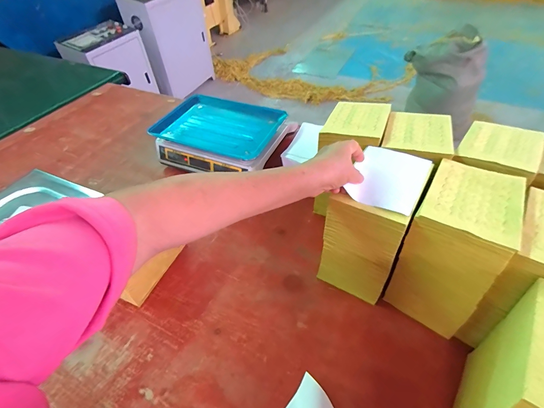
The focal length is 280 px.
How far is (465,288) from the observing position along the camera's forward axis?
1.321 feet

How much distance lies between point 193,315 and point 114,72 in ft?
3.96

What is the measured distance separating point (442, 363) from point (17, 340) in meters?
0.53

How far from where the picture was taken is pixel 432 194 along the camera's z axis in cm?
42.1

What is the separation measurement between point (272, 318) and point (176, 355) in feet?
0.57

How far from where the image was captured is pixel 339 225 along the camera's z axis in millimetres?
461

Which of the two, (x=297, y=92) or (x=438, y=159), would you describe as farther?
(x=297, y=92)

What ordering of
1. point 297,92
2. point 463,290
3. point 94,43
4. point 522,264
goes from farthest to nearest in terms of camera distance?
1. point 297,92
2. point 94,43
3. point 463,290
4. point 522,264

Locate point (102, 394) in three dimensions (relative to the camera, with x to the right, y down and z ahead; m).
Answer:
(-0.264, 0.298, 0.439)

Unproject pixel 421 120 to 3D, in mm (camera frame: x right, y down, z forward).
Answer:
(307, -173, 579)

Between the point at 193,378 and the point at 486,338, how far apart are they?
456 millimetres

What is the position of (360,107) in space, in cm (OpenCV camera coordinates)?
(19.5, -21.2, 61.8)

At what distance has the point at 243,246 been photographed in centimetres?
66.6

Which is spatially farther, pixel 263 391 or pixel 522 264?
pixel 263 391

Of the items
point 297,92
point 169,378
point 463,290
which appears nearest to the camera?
point 463,290

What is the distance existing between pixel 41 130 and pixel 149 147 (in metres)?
0.42

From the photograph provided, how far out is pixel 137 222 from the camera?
0.29 m

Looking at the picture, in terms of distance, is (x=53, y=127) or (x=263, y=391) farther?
(x=53, y=127)

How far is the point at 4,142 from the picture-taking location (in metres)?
0.91

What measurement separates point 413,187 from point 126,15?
2.58 m

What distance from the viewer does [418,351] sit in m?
0.45

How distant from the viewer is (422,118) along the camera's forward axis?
0.58 meters

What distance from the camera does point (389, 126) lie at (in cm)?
56.2
